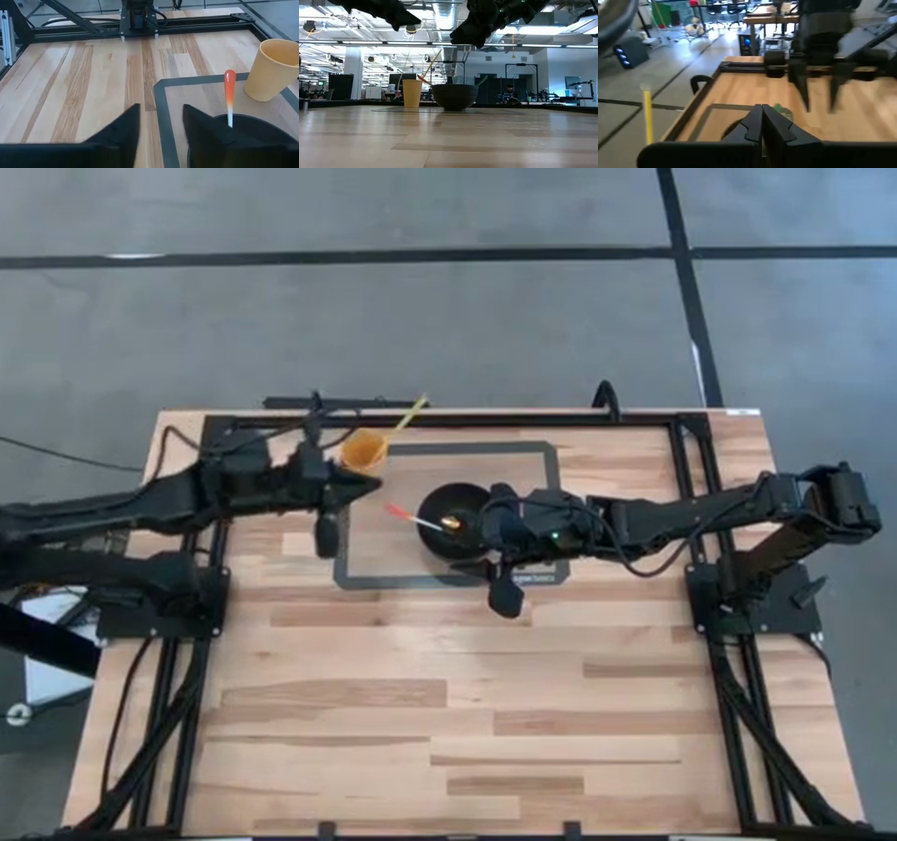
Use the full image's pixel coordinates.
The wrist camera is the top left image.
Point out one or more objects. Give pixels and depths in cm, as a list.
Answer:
- orange-red utensil (230,94): 23.1 cm

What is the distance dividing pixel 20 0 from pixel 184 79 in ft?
12.855

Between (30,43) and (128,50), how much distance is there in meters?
0.329

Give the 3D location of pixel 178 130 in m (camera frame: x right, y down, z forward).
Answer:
(0.053, 0.085, 0.297)

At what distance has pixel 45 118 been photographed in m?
0.321

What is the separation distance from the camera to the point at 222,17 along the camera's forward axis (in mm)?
553

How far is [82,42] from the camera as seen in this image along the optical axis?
0.510m

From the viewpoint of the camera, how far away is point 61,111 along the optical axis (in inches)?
13.04

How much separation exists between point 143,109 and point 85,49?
0.930ft

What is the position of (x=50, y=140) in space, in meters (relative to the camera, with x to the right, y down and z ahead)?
(-0.181, 0.103, 0.290)

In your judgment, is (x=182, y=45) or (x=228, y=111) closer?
(x=228, y=111)

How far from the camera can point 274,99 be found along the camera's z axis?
337mm

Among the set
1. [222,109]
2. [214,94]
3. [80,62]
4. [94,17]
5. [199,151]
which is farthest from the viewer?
[94,17]

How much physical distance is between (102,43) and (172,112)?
0.322 meters

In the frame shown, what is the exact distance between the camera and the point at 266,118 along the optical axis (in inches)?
12.09

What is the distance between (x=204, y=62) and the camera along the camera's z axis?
42.4cm

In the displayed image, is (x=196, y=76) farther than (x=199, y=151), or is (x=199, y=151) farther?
(x=196, y=76)

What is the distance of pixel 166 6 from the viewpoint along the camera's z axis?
9.051 ft
